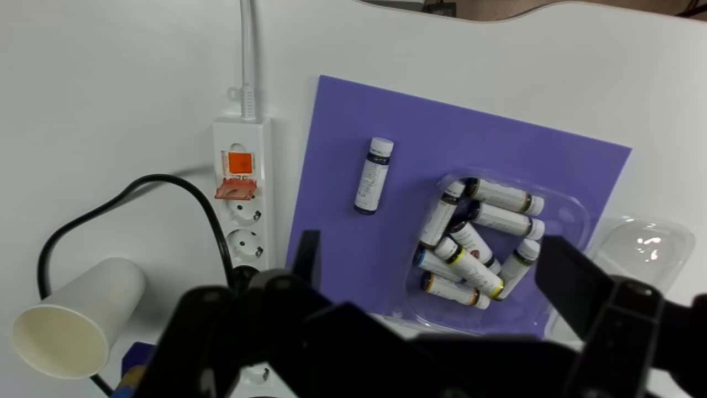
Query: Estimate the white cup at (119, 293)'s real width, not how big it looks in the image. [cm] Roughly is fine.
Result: 8
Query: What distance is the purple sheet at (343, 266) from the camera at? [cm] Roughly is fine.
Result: 47
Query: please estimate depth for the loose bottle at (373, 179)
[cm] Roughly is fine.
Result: 41
